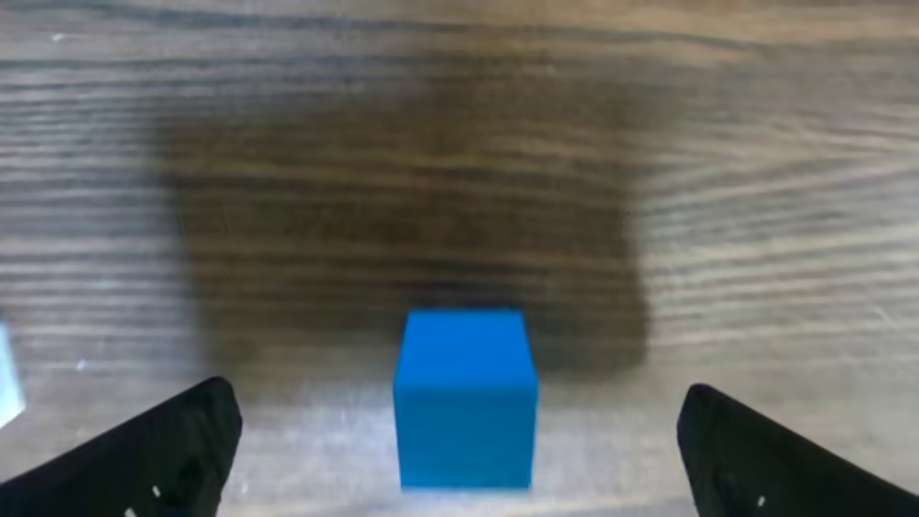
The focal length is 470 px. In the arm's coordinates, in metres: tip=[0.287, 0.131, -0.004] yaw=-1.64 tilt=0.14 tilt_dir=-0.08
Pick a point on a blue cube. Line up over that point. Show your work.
Blue cube: at (465, 388)
Spot straight below the gripper: (458, 407)
Gap right in the picture ≈ 0.001 m
Gap up in the picture ≈ 0.014 m
Picture right, in the arm's axes = (cos(yaw), sin(yaw)) = (cos(-1.64), sin(-1.64)) = (-0.069, -0.998)
Picture up, in the arm's axes = (-sin(yaw), cos(yaw)) = (0.998, -0.069)
Move = gap right × picture right + gap up × picture up = 0.001 × (-0.069, -0.998) + 0.014 × (0.998, -0.069) = (0.014, -0.002) m
New position = tip + move = (0.287, 0.131) + (0.014, -0.002) = (0.301, 0.129) m
Distance to move = √(0.014² + (-0.002)²) = 0.014 m
Lined up before moving (within 0.02 m)? 0.014 < 0.02, so yes
